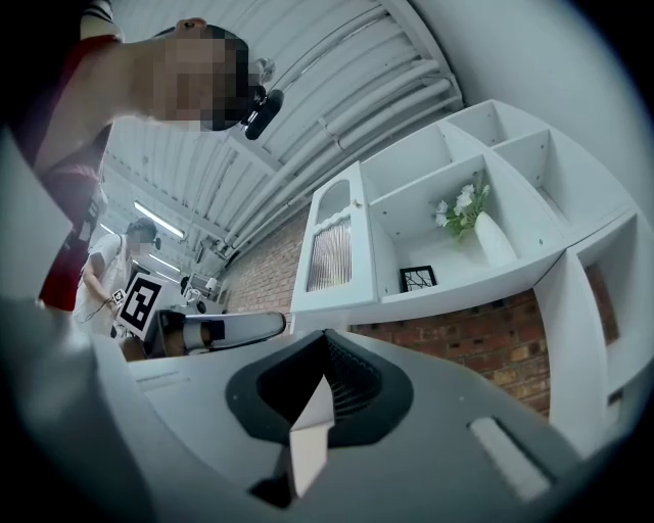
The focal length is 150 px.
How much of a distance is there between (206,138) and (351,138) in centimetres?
169.7

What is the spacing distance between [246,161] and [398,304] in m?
2.140

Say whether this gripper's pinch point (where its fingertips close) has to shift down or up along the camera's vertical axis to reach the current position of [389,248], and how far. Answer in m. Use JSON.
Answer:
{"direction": "up", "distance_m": 0.087}

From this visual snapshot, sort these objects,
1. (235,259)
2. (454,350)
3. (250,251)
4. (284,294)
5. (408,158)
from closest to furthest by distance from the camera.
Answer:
(454,350), (408,158), (284,294), (250,251), (235,259)

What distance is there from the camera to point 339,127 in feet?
3.171

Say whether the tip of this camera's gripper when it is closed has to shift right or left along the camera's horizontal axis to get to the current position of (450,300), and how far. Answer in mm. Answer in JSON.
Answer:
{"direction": "right", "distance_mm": 285}

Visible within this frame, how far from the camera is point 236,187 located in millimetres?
1905

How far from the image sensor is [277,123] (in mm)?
1229

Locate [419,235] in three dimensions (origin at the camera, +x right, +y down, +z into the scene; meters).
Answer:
(0.367, -0.090, 0.559)

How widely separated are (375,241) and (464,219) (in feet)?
0.860

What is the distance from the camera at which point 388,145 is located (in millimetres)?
1057

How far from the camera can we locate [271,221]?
1.899 metres

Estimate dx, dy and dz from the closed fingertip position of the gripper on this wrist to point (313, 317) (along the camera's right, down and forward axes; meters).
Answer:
(-0.041, 0.146, 0.392)

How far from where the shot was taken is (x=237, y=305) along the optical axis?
176.9cm

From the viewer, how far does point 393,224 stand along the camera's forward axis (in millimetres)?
539

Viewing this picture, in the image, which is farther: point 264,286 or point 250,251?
point 250,251

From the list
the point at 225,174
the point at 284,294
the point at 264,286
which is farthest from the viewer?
the point at 225,174

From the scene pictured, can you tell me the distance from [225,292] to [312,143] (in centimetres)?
273.5

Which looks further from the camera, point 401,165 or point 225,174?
point 225,174

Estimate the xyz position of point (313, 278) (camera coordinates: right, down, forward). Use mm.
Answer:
(-48, 68, 508)

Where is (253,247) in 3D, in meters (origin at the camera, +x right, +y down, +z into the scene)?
(-1.201, -0.169, 2.374)

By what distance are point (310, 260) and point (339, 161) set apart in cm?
112.6

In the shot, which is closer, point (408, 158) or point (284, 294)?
point (408, 158)

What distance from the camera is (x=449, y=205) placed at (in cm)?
40.0

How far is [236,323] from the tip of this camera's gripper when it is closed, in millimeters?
89

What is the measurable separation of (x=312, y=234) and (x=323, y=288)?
0.857 ft

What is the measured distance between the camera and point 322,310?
406mm
